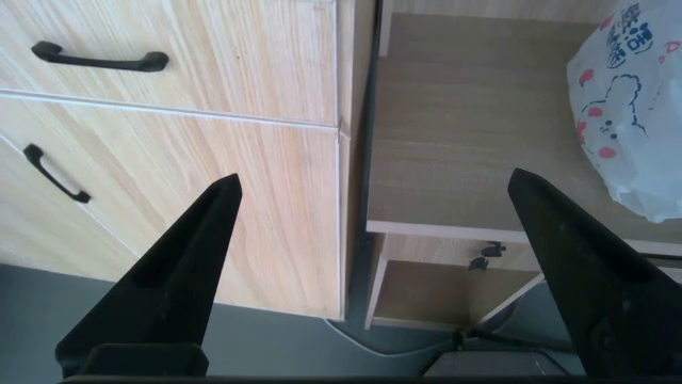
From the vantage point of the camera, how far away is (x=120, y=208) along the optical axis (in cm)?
60.4

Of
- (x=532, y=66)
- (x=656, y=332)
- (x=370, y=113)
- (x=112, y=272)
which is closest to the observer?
(x=656, y=332)

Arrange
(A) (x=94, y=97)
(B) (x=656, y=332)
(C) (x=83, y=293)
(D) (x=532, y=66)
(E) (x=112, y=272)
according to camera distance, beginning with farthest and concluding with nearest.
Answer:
(C) (x=83, y=293) → (E) (x=112, y=272) → (D) (x=532, y=66) → (A) (x=94, y=97) → (B) (x=656, y=332)

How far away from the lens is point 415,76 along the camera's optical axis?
58.2cm

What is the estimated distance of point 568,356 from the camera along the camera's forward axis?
0.994m

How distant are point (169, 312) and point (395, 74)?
569 millimetres

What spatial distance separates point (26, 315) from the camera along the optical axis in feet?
3.678

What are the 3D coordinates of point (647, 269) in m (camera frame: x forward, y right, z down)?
(0.084, 0.074, 0.017)

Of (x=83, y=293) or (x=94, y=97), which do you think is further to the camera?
(x=83, y=293)

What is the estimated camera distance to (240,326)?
1.055 metres

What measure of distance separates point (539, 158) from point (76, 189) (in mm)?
716

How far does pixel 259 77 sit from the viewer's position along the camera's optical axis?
323 mm

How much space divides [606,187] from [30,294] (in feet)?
5.146

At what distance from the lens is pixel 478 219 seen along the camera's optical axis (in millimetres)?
431

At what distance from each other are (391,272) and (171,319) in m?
0.969

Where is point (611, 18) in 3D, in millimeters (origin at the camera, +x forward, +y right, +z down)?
(488, 382, -254)

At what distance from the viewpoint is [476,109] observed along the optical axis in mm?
541

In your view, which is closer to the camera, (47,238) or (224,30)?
(224,30)

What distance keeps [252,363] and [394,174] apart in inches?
31.38

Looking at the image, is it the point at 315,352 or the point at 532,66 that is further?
the point at 315,352

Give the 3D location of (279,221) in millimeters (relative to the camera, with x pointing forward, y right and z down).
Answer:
(549, -92, 34)

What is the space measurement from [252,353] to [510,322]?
771mm

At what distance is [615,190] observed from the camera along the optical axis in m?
0.418
